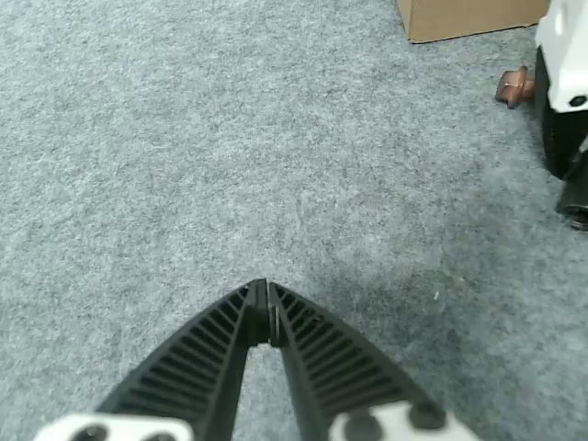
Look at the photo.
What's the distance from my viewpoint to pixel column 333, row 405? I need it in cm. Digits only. 8.2
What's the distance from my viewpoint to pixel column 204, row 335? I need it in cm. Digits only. 10.6
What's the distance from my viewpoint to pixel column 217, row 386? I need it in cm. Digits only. 8.8
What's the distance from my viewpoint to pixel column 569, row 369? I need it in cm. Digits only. 17.3
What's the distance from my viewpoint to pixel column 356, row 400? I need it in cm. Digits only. 8.2
